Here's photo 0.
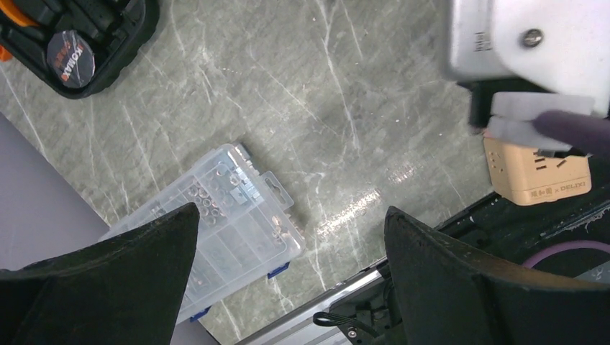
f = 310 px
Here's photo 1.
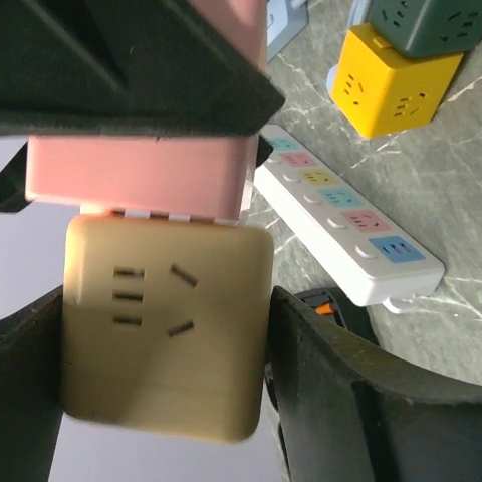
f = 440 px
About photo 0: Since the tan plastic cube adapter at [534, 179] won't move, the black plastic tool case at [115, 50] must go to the right in the image to meet it.
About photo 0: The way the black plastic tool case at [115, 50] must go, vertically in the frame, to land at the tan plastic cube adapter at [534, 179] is down.
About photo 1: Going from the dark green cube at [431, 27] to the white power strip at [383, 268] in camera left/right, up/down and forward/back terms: 4 millimeters left, 153 millimeters down and 60 millimeters forward.
